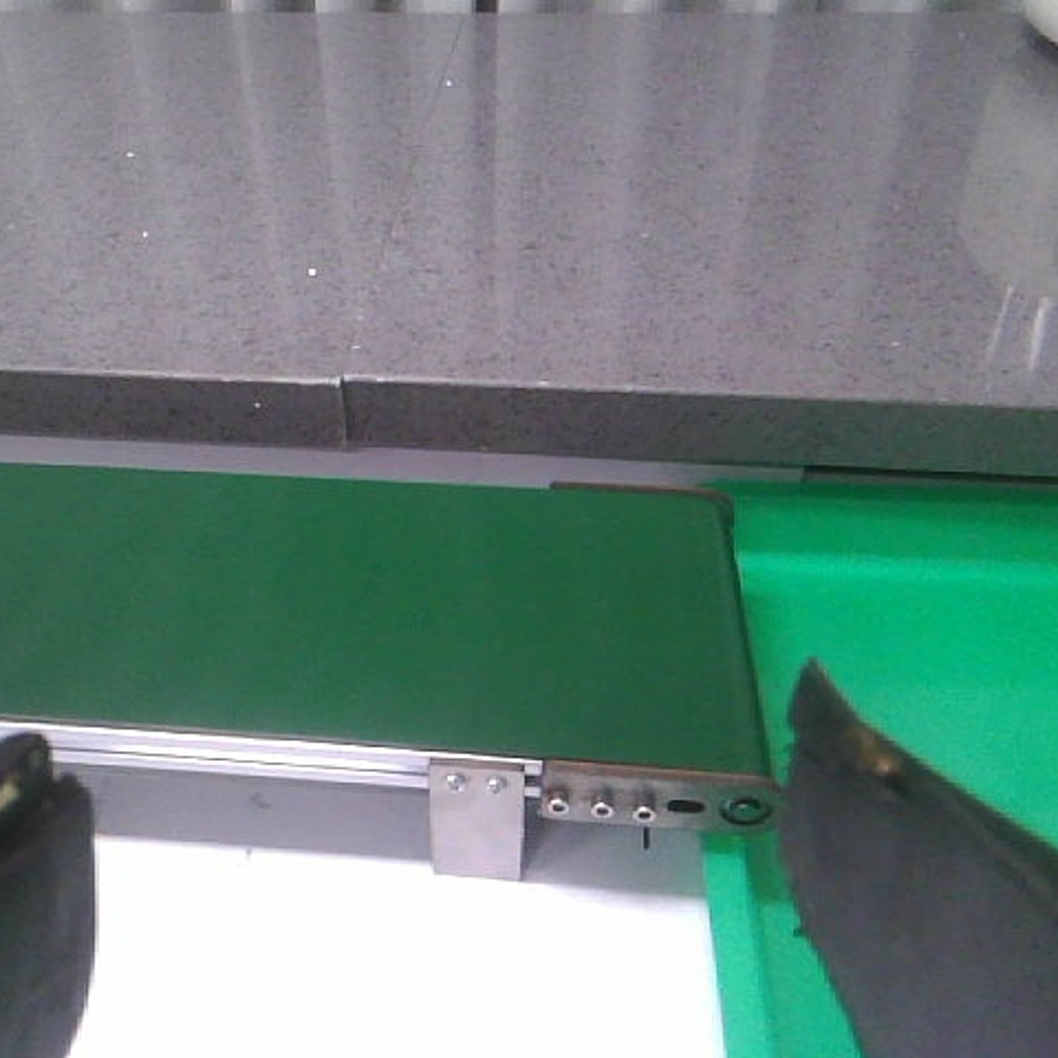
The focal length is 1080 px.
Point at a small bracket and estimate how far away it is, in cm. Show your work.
Location: (479, 794)
Opposite edges: (430, 819), (523, 819)
Size in the image = 523 - 430 = 93 px
Physical size ≈ 3.4 cm
Distance = focal length · physical size / size in the image = 1080 · 3.4 / 93 = 39.5 cm
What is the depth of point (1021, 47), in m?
0.906
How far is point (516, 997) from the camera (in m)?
0.382
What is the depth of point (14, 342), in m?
0.565
